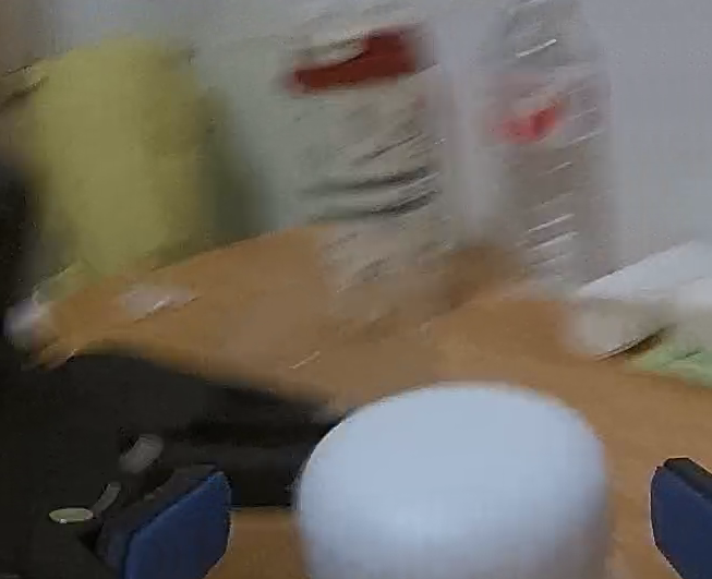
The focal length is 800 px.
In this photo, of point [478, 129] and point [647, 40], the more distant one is point [478, 129].
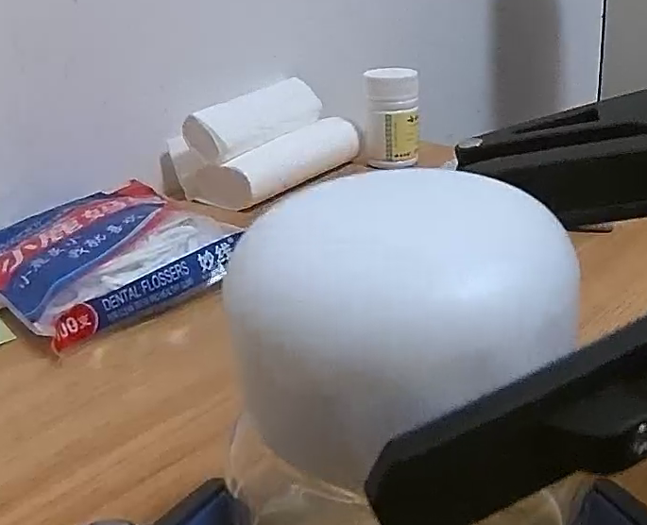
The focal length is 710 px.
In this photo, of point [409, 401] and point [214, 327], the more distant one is point [214, 327].
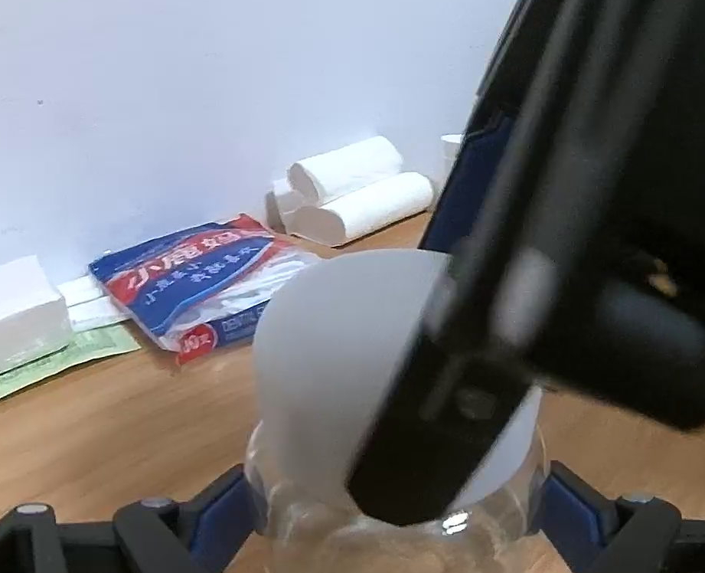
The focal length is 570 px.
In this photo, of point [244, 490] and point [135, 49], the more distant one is point [135, 49].
